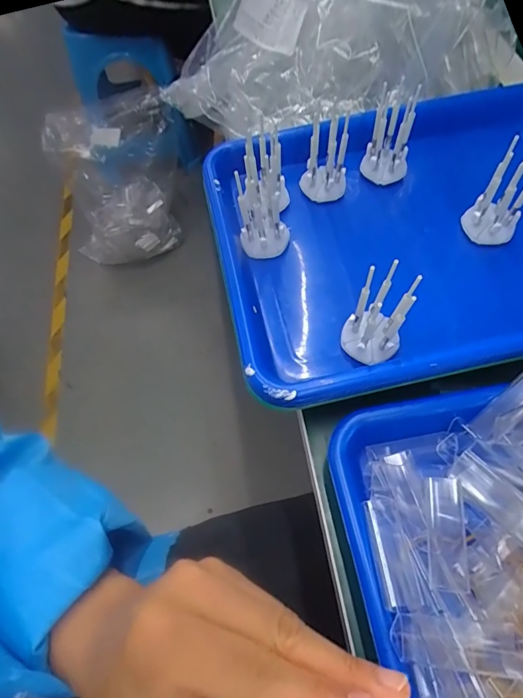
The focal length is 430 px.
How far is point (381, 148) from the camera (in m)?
0.34
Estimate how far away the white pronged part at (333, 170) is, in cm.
35.1
